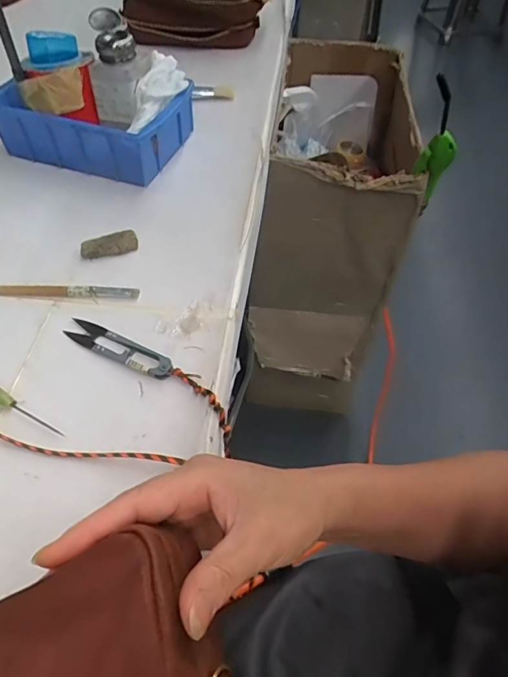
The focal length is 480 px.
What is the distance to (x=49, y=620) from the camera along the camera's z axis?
0.644 ft

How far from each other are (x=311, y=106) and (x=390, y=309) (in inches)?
16.69

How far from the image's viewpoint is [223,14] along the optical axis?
2.386 ft

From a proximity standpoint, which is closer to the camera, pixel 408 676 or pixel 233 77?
pixel 408 676

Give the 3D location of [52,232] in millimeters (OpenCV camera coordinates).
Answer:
(-204, -108, 490)

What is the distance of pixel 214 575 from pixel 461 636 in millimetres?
210

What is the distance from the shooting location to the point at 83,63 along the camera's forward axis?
53.4 centimetres

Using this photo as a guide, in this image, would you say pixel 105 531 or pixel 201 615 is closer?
pixel 201 615

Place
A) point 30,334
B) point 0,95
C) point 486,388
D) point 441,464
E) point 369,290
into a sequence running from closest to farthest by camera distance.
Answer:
point 441,464
point 30,334
point 0,95
point 369,290
point 486,388

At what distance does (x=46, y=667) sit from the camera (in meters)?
0.187

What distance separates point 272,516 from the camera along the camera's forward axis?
0.247m

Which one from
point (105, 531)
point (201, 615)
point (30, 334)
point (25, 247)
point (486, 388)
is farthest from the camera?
point (486, 388)

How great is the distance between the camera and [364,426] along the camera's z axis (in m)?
1.165

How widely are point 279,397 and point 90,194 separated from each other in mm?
773

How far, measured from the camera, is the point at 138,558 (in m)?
0.212

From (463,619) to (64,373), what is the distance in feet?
1.112

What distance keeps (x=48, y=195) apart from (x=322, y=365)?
615mm

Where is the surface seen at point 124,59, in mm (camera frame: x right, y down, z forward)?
(-139, -301, 521)

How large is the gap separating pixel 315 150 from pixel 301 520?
807 millimetres

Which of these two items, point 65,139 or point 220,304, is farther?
point 65,139

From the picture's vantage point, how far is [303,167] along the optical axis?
0.671 m

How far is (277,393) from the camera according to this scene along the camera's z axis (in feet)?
3.847

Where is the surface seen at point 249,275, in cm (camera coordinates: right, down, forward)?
(-0.5, -6.1, 46.6)
